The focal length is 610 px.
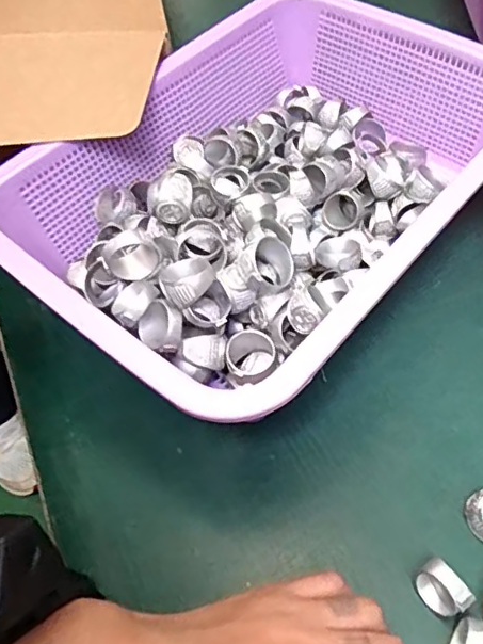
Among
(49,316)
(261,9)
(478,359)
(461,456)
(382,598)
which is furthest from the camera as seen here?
(261,9)

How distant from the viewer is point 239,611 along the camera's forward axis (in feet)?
0.799

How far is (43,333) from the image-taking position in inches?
15.66

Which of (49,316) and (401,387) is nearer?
(401,387)

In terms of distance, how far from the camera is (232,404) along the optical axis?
26.4cm

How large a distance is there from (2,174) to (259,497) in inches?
9.13

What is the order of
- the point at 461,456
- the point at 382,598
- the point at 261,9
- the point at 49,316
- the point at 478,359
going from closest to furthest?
the point at 382,598
the point at 461,456
the point at 478,359
the point at 49,316
the point at 261,9

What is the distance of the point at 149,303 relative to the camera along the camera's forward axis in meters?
0.320

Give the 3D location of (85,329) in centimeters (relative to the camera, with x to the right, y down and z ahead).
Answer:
(-7.2, 0.4, 29.2)

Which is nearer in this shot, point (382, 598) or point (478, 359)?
point (382, 598)

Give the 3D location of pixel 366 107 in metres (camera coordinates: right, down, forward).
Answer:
(0.093, -0.159, 0.445)

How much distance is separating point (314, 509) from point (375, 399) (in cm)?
7.1

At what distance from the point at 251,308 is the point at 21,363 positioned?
15.6cm

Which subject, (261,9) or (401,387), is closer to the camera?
(401,387)

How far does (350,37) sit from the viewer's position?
17.61 inches

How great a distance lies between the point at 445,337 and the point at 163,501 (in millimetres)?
186

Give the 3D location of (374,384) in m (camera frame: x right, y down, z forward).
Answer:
(0.077, 0.036, 0.349)

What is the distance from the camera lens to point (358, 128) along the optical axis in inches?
17.33

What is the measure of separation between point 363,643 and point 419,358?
172 mm

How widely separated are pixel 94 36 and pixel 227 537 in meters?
0.314

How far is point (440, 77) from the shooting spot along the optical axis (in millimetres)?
414

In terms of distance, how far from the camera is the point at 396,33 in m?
0.425

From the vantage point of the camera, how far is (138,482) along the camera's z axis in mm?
331
